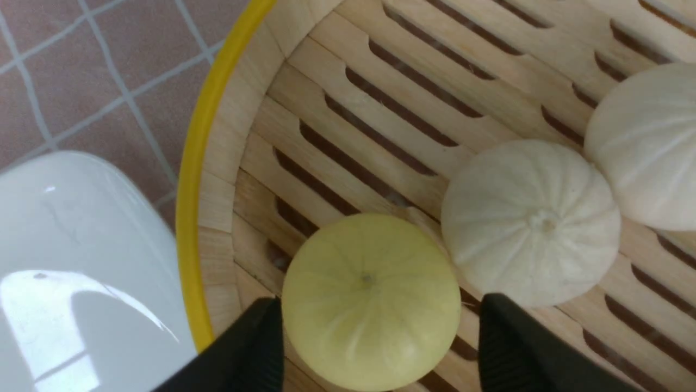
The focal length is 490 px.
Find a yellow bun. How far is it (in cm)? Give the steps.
Position in the image: (370, 294)
Edges: (291, 262), (452, 343)
Span in the image = sqrt((452 - 291)**2 + (343 - 262)**2) = 180 px
True span ~ 5.5 cm
Distance from the camera = focal length * true span / span in the image = 490 * 5.5 / 180 = 15.0 cm
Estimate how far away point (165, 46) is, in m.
0.23
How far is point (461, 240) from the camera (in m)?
0.15
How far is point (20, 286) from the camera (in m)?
0.21
